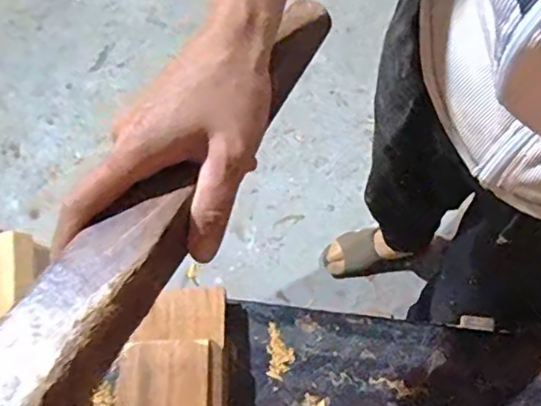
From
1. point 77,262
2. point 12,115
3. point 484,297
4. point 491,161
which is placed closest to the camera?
point 77,262

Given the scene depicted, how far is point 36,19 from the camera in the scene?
1.467m

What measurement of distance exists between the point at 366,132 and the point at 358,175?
110 mm

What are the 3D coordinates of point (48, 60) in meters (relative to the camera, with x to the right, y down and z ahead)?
(-0.503, -0.324, 1.440)

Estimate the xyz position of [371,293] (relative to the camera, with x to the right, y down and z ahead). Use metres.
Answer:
(0.219, 0.194, 1.187)

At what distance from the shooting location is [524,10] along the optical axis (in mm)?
232

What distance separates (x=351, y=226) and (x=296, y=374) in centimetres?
72.8

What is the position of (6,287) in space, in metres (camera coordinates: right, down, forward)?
(-0.236, 0.079, 0.552)

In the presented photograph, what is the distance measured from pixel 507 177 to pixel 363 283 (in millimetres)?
859

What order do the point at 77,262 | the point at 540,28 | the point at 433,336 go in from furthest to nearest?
1. the point at 433,336
2. the point at 77,262
3. the point at 540,28

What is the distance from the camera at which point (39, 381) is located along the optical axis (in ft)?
0.825

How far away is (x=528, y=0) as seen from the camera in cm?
23.0

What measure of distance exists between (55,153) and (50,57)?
23.9 cm

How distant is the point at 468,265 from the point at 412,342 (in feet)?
0.470

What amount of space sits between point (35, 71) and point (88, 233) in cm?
125.4

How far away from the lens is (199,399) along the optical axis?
1.595 ft

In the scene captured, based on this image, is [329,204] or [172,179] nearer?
[172,179]

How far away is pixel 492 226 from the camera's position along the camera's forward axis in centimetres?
61.8

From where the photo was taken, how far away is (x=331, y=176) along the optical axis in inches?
50.62

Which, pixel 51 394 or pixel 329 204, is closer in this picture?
pixel 51 394

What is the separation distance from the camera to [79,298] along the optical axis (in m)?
0.275

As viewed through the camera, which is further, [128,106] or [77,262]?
[128,106]

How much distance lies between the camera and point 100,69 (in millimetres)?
1438
